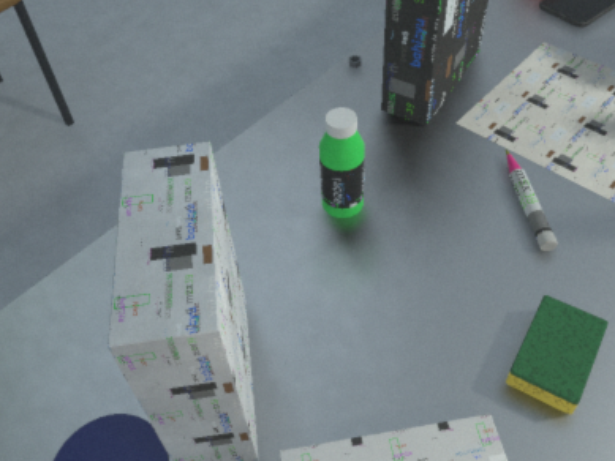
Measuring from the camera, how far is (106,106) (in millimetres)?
2064

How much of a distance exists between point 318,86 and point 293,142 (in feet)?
0.359

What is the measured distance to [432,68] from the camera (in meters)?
0.708

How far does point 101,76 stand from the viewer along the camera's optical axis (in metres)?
2.165

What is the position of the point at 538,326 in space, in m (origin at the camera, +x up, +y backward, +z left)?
(-0.083, -0.570, -0.201)

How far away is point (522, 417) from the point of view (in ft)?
1.790

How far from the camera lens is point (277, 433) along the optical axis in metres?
0.548

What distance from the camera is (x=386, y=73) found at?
29.45 inches

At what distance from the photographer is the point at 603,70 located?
0.822 metres

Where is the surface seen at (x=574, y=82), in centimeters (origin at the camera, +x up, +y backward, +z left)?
(18.6, -80.9, -33.6)

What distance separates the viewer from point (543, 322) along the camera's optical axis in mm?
572

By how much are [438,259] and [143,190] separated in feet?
1.065

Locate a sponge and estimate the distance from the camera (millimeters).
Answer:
(557,354), 552 millimeters
